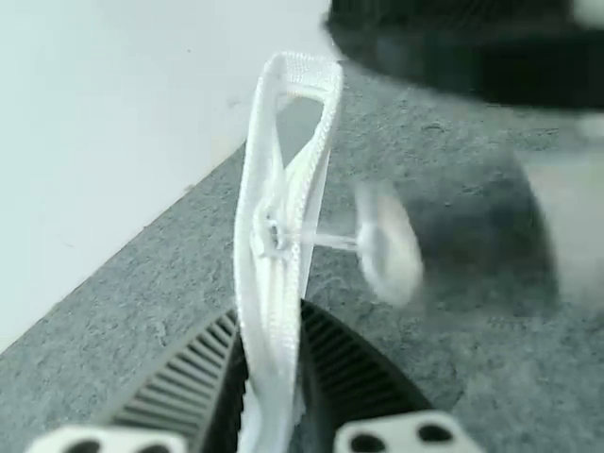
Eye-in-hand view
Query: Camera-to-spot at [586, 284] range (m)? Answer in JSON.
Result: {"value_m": 0.231}
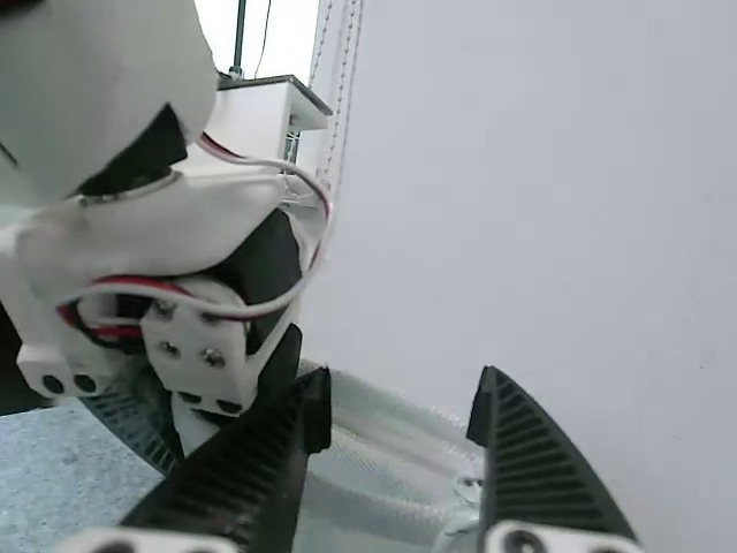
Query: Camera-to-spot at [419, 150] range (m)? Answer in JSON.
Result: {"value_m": 0.494}
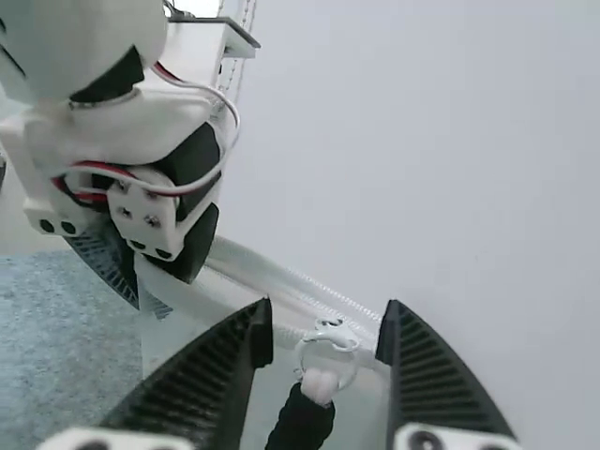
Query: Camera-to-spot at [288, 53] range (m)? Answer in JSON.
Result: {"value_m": 0.529}
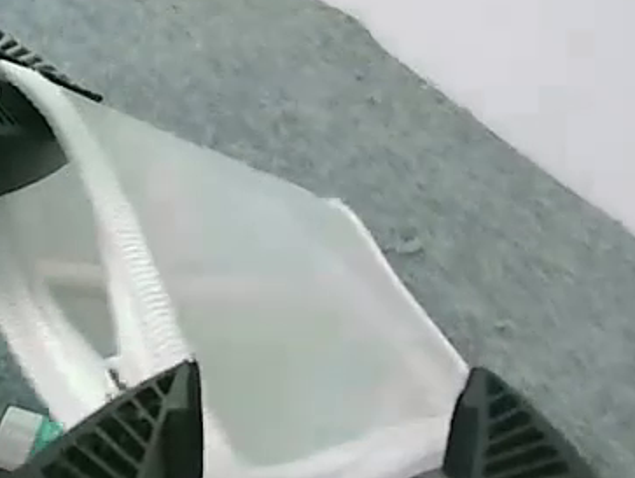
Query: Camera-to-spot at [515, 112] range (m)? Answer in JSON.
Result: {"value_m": 0.530}
